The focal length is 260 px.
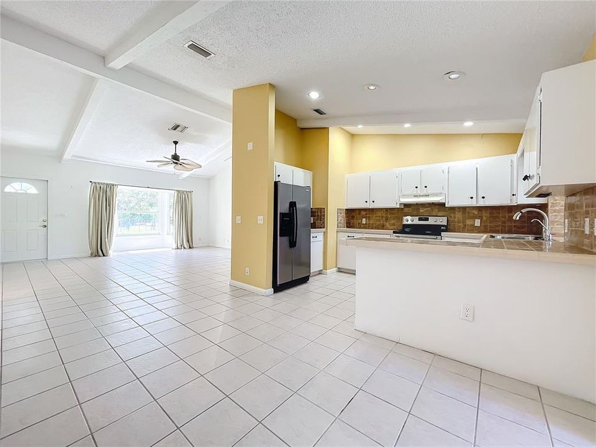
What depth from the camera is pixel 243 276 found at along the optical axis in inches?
160

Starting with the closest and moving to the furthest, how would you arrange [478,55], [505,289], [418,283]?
[505,289] → [418,283] → [478,55]

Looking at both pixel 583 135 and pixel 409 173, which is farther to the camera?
pixel 409 173

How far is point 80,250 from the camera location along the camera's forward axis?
7184 mm

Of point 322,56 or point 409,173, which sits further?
point 409,173

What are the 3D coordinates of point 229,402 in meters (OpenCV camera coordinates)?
(-0.42, 1.09, 1.60)

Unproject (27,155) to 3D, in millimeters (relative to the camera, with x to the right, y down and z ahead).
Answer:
(-6500, -1631, 6297)

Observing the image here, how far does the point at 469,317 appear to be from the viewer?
2037 mm

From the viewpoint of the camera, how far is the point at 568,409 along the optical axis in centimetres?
157

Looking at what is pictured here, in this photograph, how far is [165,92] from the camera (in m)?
3.97

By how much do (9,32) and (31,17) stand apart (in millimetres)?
299

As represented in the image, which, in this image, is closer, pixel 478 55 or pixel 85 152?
pixel 478 55

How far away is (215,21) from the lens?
8.06 ft

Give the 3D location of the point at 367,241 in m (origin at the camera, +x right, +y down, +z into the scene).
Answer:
(0.65, 0.17, 2.45)

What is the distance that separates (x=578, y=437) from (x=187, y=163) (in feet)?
22.5

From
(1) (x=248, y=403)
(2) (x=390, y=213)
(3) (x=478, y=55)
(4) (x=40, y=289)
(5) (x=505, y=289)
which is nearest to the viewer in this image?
(1) (x=248, y=403)

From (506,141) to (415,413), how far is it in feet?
16.4

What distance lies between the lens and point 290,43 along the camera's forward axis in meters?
2.72

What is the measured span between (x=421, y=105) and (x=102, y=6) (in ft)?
13.2

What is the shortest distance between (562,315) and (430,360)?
91 centimetres

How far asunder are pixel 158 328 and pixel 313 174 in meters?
3.81

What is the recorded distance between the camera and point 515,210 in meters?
4.35

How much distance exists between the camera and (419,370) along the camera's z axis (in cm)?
196
